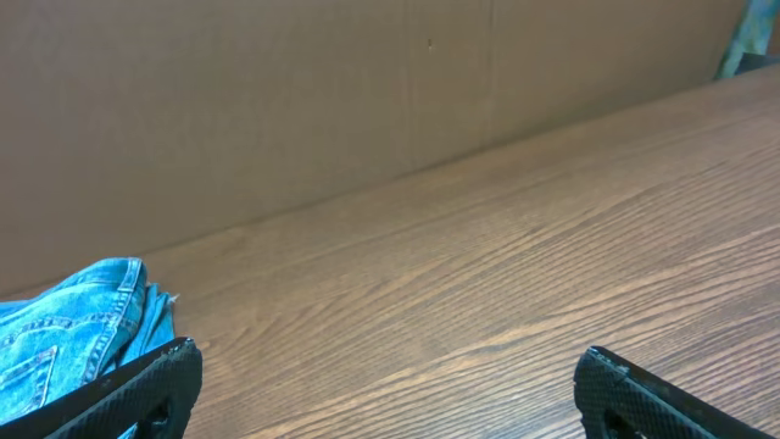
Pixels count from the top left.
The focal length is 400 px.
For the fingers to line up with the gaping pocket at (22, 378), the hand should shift 293 mm left.
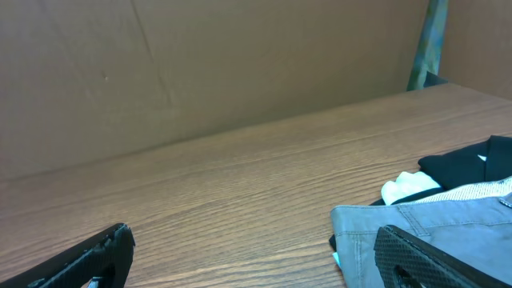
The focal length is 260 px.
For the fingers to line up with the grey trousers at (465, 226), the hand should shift 207 mm right.
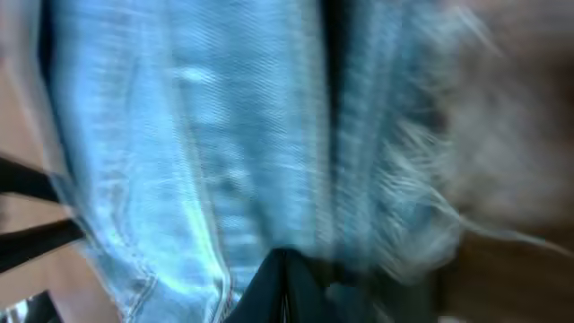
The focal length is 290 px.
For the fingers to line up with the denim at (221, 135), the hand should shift 25 mm left.
